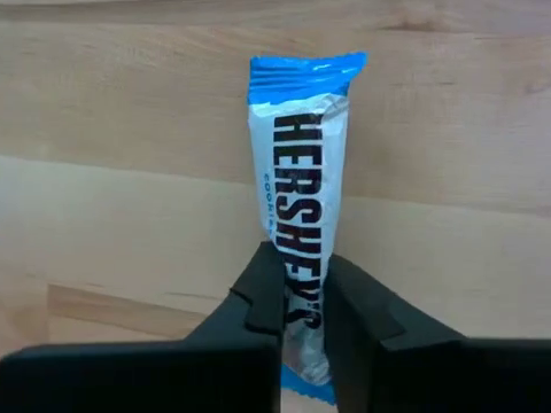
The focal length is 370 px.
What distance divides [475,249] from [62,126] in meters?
0.15

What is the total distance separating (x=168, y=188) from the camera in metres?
0.14

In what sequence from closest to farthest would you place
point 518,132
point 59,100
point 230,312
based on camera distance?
point 230,312, point 518,132, point 59,100

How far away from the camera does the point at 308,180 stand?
8.4cm

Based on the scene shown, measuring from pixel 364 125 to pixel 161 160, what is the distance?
0.07 meters

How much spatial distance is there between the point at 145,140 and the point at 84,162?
26mm

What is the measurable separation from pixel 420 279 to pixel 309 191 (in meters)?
0.07

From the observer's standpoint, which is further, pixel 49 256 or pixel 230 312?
pixel 49 256

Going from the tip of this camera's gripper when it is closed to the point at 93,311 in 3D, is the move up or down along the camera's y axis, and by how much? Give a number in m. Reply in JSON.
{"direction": "down", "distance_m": 0.025}

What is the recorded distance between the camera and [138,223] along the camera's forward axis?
14.0cm

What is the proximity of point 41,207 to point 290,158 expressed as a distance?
113 mm

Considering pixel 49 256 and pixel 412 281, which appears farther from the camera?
pixel 49 256

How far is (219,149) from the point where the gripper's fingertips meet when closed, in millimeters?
53

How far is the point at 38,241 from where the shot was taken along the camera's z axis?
0.15 m

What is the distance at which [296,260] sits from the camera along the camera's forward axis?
88 millimetres

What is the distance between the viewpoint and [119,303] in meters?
0.15

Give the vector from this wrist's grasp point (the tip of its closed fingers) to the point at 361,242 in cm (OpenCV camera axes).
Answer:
(1.8, -0.6, 1.8)

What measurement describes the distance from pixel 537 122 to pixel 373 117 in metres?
0.05

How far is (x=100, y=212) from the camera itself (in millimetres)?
142

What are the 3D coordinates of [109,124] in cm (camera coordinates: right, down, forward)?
(-6.0, -2.9, 13.4)

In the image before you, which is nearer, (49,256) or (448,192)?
(448,192)

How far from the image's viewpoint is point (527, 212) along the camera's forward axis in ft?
0.38

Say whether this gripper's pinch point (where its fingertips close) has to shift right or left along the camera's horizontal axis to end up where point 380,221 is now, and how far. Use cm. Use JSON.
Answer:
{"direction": "right", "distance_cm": 2.4}

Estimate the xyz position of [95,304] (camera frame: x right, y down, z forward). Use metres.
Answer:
(-0.072, 0.040, 0.151)

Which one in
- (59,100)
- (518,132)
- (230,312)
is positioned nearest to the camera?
(230,312)

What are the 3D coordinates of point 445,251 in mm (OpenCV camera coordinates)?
(56, 15, 123)

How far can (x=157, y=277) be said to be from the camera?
0.14 metres
